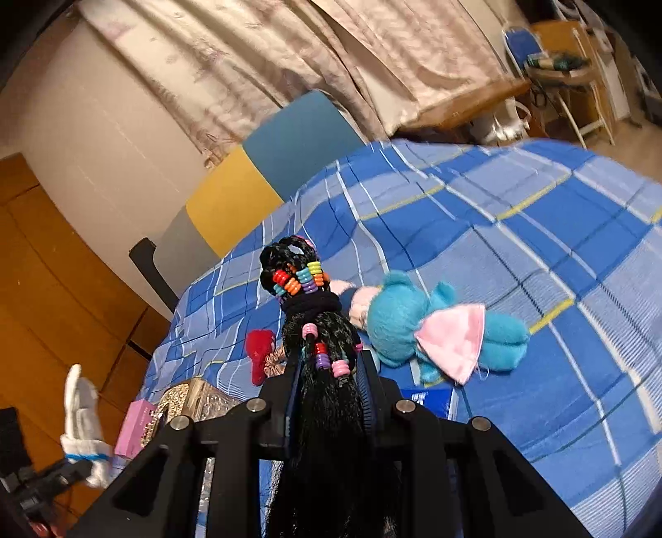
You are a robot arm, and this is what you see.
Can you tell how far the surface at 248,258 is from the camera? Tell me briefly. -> From where the picture was taken, the surface at 248,258 is about 80.9 cm away.
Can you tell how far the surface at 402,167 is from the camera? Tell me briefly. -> From where the picture was taken, the surface at 402,167 is about 55.3 cm away.
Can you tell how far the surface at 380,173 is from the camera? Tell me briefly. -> From where the picture was taken, the surface at 380,173 is about 54.8 cm away.
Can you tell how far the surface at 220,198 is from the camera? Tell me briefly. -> From where the picture was taken, the surface at 220,198 is about 93.4 cm away.
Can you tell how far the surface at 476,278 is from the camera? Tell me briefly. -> From where the picture was taken, the surface at 476,278 is about 24.4 cm away.
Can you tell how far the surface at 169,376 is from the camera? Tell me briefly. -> From where the picture was taken, the surface at 169,376 is about 65.6 cm away.
